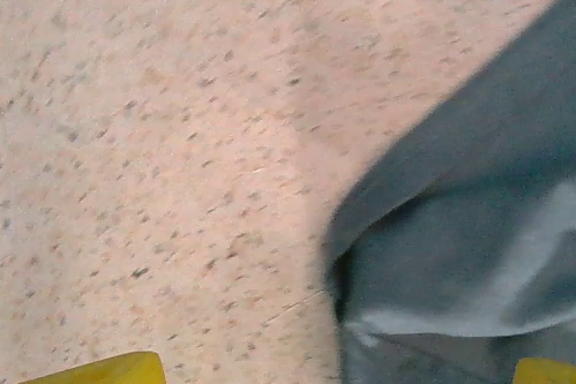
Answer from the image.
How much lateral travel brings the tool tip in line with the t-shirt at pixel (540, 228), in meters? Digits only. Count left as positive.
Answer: -0.083
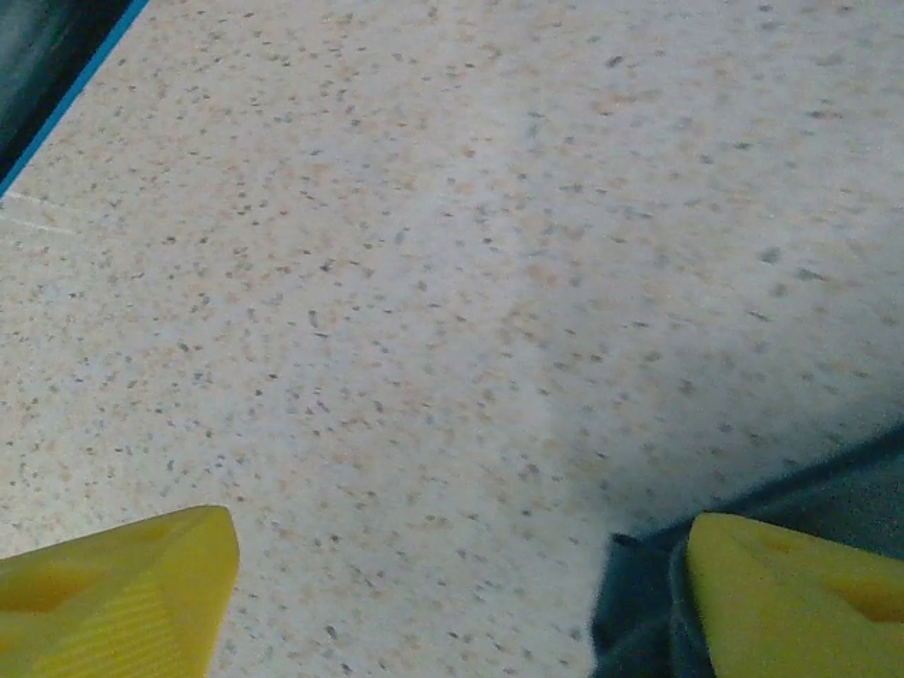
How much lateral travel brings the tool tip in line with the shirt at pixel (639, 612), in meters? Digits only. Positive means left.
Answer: -0.041
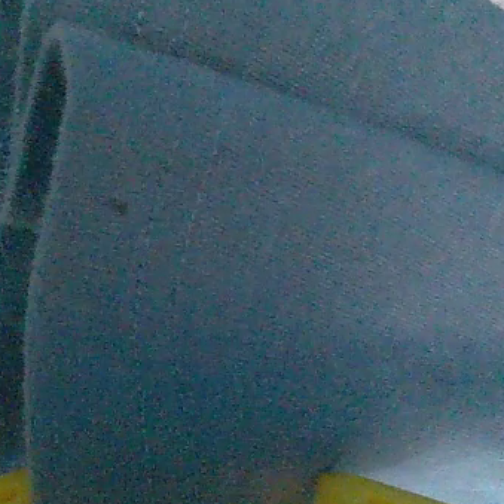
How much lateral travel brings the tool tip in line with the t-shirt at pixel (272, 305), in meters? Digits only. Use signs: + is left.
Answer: -0.011
